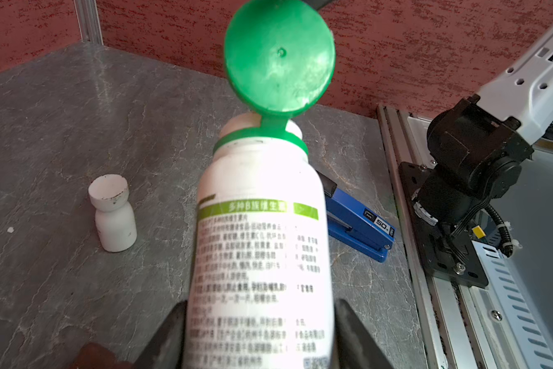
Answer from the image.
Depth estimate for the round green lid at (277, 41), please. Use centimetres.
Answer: 9.8 cm.
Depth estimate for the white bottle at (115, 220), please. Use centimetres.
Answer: 26.3 cm.
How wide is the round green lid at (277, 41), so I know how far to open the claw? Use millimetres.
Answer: 40 mm.
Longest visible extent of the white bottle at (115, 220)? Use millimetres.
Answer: 76 mm.
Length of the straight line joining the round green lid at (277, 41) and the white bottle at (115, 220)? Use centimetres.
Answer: 23.7 cm.
